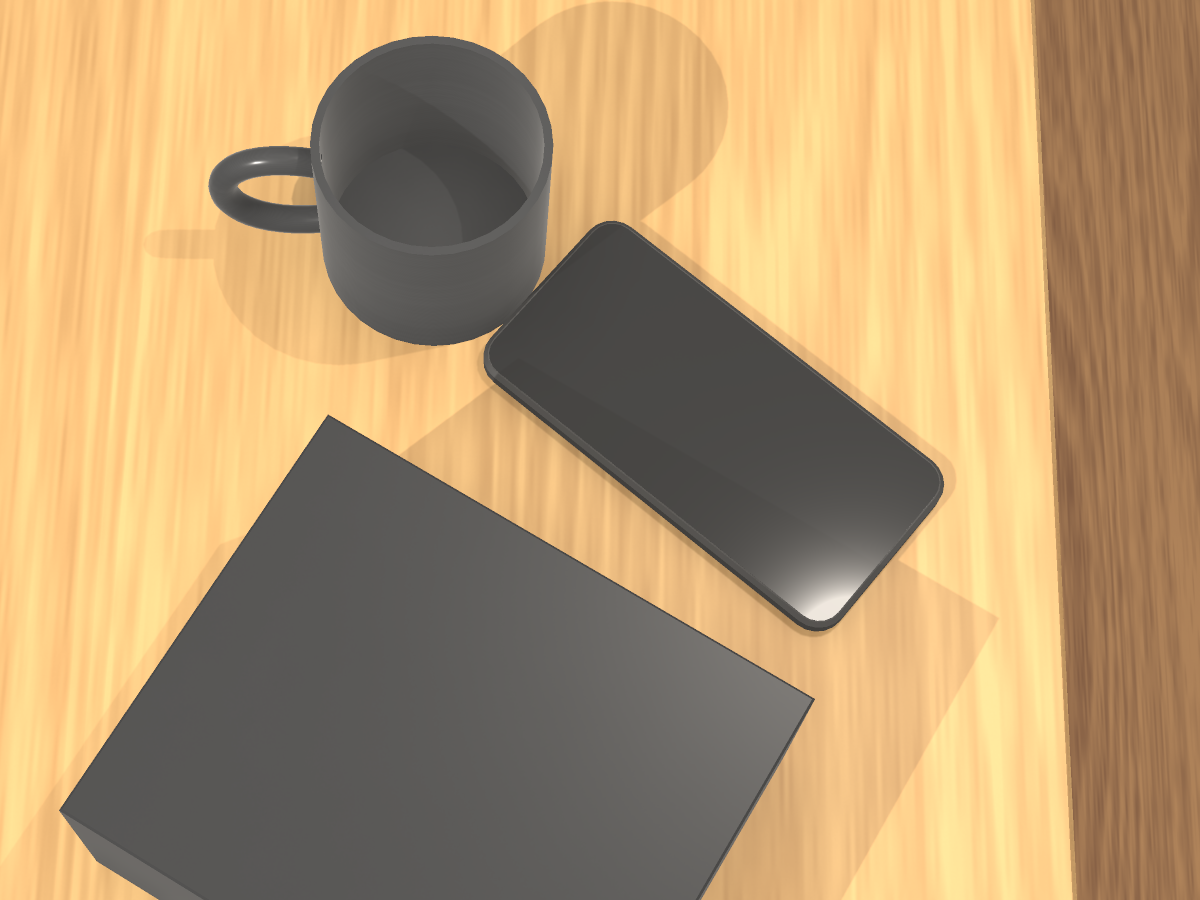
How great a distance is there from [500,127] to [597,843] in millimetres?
271

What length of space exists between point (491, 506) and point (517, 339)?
0.200ft

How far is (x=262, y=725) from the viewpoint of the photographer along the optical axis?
0.78m

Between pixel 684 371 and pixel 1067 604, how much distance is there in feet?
3.32

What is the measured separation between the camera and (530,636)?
793mm

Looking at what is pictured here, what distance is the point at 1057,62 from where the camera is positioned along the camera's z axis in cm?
201.0

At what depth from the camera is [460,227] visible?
0.93 meters

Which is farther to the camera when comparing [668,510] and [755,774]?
[668,510]

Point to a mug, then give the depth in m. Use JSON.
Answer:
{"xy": [417, 181], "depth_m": 0.933}

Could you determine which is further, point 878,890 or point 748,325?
point 748,325

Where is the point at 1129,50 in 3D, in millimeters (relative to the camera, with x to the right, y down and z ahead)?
(416, -314, 2017)

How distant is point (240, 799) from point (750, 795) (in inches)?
6.07

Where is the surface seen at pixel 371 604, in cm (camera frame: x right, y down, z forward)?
(-7.1, 4.8, 79.4)

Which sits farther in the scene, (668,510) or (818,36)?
(818,36)

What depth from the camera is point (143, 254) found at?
92.2cm

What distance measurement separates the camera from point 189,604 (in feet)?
2.89

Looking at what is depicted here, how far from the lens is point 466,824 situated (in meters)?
0.77

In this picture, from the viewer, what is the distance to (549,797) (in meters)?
0.78
